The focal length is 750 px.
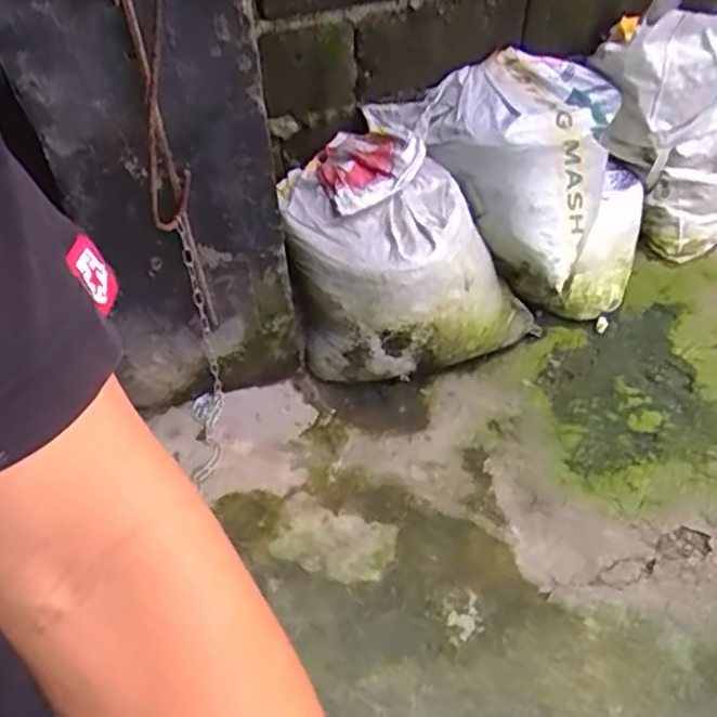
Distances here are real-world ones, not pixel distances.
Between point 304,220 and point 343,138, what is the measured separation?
25.6cm

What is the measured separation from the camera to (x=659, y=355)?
1690 millimetres

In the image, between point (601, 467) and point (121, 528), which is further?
point (601, 467)

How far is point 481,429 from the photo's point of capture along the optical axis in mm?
1586

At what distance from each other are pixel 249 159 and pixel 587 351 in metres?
0.92

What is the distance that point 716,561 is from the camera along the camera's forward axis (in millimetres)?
1428

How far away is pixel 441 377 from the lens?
1624mm

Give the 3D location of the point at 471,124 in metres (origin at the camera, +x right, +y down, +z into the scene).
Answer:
(0.238, -0.493, 1.567)

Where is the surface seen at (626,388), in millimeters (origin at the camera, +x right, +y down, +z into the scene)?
(581, 65, 1615)

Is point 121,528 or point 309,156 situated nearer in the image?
point 121,528

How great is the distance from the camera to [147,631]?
252mm

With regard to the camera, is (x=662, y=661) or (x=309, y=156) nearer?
(x=662, y=661)

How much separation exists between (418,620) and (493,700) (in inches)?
7.08

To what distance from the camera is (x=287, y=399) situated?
1601 mm

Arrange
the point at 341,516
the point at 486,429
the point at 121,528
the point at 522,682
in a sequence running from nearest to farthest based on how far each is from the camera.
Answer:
the point at 121,528 → the point at 522,682 → the point at 341,516 → the point at 486,429

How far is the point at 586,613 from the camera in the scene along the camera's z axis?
135.4 cm

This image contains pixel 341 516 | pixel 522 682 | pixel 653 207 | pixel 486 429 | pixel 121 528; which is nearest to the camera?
pixel 121 528

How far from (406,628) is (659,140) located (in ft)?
4.20

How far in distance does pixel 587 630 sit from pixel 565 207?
2.714 ft

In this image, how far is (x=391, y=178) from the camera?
148.0 cm

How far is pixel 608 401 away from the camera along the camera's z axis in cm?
160.0

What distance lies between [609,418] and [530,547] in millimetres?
357

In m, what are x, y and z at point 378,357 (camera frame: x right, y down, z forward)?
(0.041, -0.001, 1.529)
